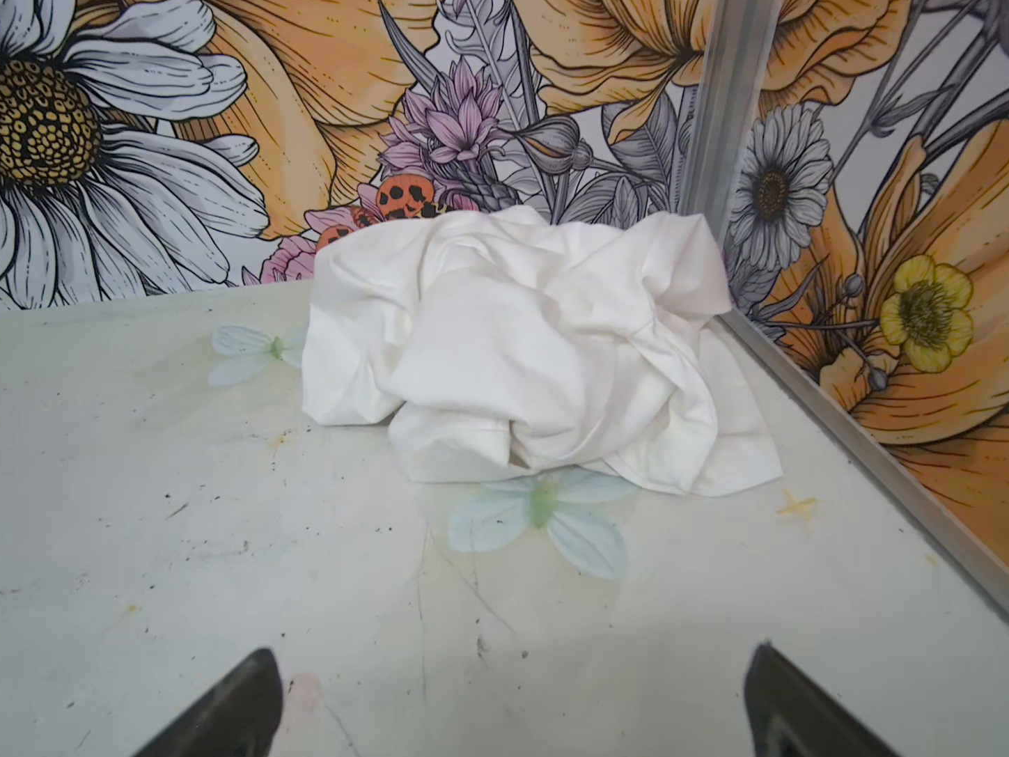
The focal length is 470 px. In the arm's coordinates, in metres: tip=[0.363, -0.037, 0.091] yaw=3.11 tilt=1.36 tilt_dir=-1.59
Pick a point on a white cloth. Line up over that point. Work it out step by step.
White cloth: at (541, 343)
Going straight down, the gripper lands: below the picture
Offset right in the picture ≈ 0.014 m
Offset up in the picture ≈ 0.130 m
Picture right, in the arm's axes = (cos(yaw), sin(yaw)) = (cos(3.11), sin(3.11)) = (-1.000, 0.032)
Picture up, in the arm's axes = (-sin(yaw), cos(yaw)) = (-0.032, -1.000)
Move = offset right × picture right + offset up × picture up = 0.014 × (-1.000, 0.032) + 0.130 × (-0.032, -1.000) = (-0.018, -0.130) m
New position = tip + move = (0.363, -0.037) + (-0.018, -0.130) = (0.345, -0.167) m
Distance to move = √((-0.018)² + (-0.130)²) = 0.131 m
Already lined up (within 0.02 m)? 0.131 ≥ 0.02, so no
